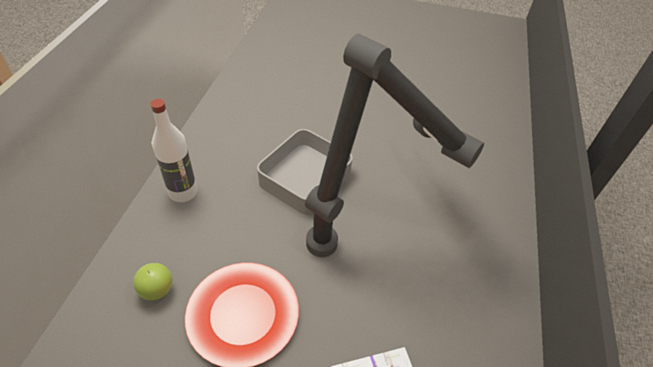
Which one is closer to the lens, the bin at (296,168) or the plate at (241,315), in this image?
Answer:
The plate.
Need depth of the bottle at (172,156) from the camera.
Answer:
~110.6 centimeters.
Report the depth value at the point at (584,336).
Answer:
~84.7 centimeters.
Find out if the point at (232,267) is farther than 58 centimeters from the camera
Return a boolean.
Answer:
True
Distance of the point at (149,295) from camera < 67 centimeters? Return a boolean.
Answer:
False
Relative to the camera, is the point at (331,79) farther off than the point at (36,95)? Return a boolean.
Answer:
True
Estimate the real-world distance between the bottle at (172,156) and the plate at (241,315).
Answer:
~40.2 centimeters.
